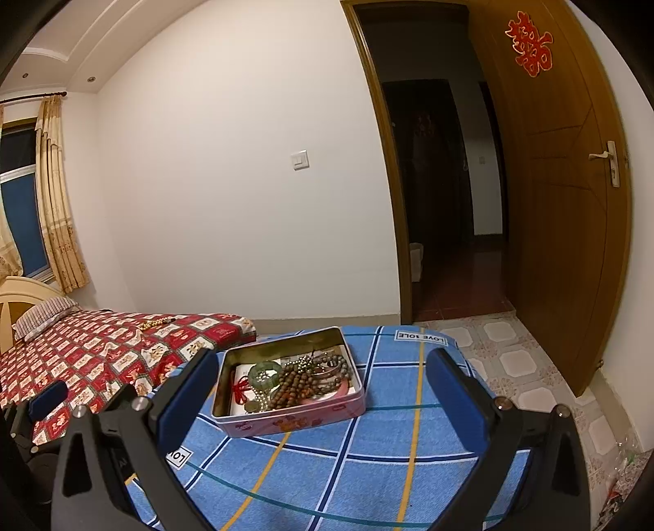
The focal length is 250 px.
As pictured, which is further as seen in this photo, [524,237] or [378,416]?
[524,237]

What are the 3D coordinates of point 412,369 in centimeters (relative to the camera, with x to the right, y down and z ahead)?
(13.5, 13.2, 33.0)

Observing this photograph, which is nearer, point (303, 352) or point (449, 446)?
point (449, 446)

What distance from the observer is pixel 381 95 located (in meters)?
1.00

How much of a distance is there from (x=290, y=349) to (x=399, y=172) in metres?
1.10

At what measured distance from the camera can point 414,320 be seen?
148.9cm

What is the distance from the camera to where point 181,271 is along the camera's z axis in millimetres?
1642

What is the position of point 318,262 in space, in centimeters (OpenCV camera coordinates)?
(-0.6, -9.1, 142.4)

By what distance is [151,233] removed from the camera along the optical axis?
1.58 meters

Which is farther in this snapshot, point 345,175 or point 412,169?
point 412,169

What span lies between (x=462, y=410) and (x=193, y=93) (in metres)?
1.89

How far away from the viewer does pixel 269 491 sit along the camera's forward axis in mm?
196

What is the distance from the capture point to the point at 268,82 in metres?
1.08

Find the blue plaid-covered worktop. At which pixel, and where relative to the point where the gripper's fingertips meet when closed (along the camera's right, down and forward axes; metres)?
(368,470), offset (0.051, 0.168, 0.077)

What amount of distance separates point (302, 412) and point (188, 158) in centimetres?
163.9

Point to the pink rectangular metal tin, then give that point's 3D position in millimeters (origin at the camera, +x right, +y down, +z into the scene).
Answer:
(286, 423), at (-41, 180, 273)

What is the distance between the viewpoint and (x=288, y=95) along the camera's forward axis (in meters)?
1.10

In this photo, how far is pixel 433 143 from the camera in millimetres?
2275

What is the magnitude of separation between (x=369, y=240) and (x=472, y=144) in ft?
7.14
